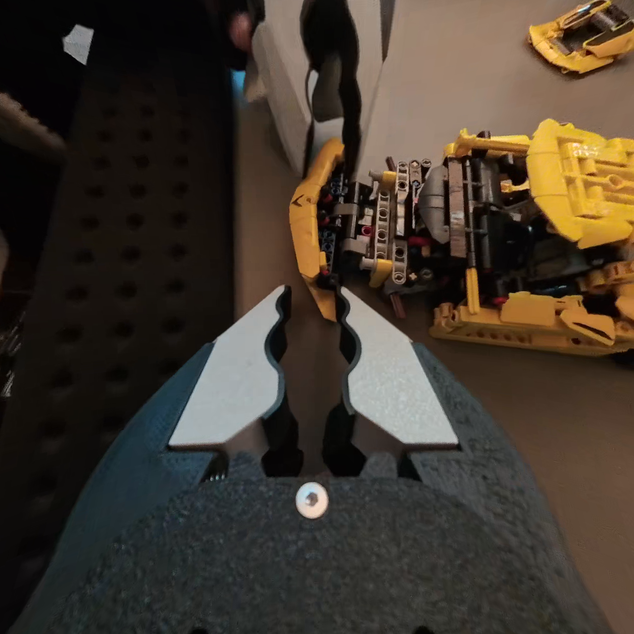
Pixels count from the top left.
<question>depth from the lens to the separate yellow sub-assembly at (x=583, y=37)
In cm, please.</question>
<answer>27.1 cm</answer>
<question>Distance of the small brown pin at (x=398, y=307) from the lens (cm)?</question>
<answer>16.0 cm</answer>
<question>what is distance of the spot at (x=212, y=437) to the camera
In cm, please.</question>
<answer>6.4 cm</answer>
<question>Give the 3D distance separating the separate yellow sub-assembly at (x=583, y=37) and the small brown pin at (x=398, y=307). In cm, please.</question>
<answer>37.3 cm</answer>
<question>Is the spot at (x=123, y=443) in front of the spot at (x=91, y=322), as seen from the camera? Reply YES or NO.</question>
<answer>YES</answer>
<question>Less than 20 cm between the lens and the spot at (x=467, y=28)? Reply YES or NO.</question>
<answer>NO</answer>
